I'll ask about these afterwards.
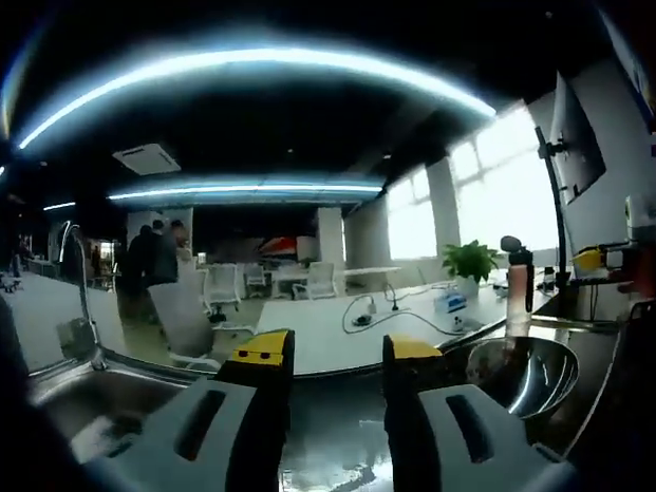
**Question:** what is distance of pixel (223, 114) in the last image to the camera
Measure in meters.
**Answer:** 2.24 m

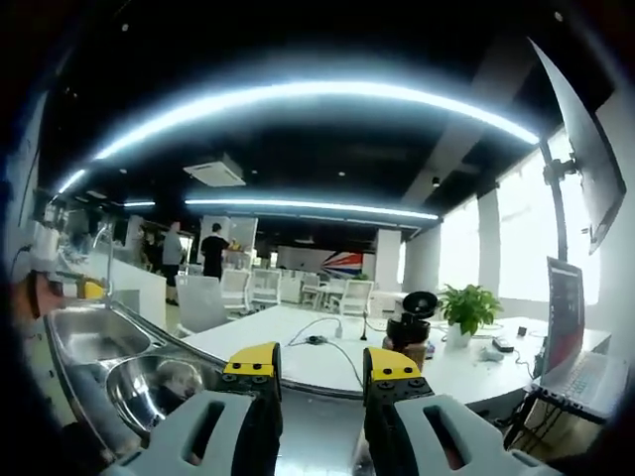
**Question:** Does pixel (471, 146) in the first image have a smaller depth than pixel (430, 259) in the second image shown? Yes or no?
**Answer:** Yes

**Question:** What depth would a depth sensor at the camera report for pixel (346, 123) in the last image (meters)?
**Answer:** 2.34 m

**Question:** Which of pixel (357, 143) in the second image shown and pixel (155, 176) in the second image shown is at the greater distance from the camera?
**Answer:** Pixel (155, 176) in the second image shown

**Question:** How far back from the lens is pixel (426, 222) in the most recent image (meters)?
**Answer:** 5.03 m

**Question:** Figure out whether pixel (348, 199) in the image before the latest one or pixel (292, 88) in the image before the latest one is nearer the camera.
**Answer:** Pixel (292, 88) in the image before the latest one

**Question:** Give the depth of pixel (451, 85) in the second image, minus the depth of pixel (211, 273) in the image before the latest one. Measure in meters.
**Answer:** -1.28 m

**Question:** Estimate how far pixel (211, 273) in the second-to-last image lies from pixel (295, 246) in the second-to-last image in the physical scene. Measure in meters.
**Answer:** 3.24 m

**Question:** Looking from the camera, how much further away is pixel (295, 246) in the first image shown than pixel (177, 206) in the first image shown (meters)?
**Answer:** 1.93 m

